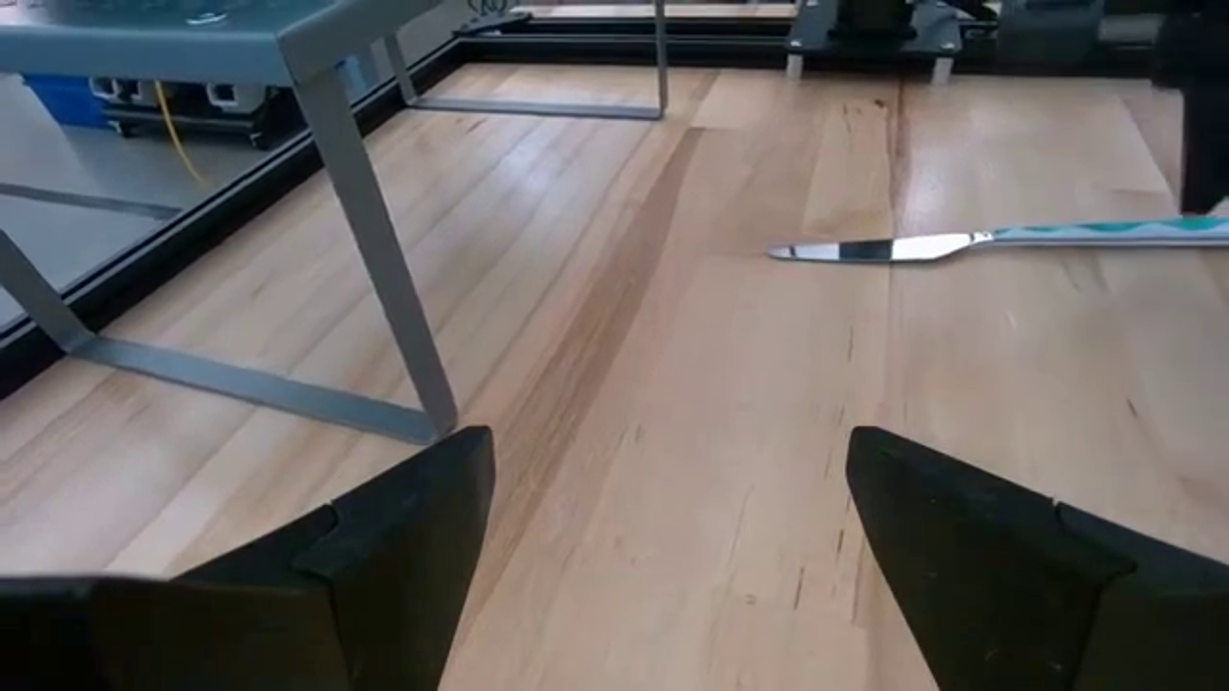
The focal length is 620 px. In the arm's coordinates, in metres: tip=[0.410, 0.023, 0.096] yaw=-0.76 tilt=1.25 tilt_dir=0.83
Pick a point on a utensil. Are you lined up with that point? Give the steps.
Utensil: pixel (961, 242)
Going straight down, the gripper lands: below the image
Gap right in the image ~ 0.157 m
Gap up in the image ~ 0.204 m
Image right, in the arm's axes = (cos(yaw), sin(yaw)) = (cos(-0.76), sin(-0.76)) = (0.725, -0.689)
Image up, in the arm's axes = (-sin(yaw), cos(yaw)) = (0.689, 0.725)
Move = gap right * image right + gap up * image up = 0.157 * (0.725, -0.689) + 0.204 * (0.689, 0.725) = (0.254, 0.040) m
Target = tip + move = (0.410, 0.023) + (0.254, 0.040) = (0.664, 0.063) m
Length of the move = sqrt(0.254**2 + 0.040**2) = 0.257 m
Lined up (within 0.02 m)? 0.257 >= 0.02, so no
